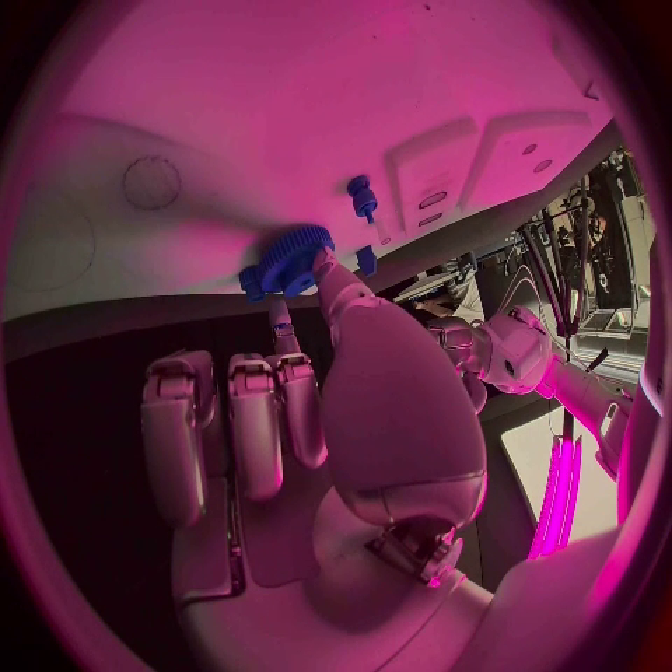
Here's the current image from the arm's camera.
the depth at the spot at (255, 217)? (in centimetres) 9.2 centimetres
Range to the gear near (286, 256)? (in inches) 4.7 inches
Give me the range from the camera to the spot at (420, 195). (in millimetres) 110 millimetres
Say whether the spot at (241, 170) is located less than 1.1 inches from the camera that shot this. nope
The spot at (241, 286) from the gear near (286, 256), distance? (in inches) 2.0 inches
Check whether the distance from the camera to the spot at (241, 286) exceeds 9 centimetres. yep
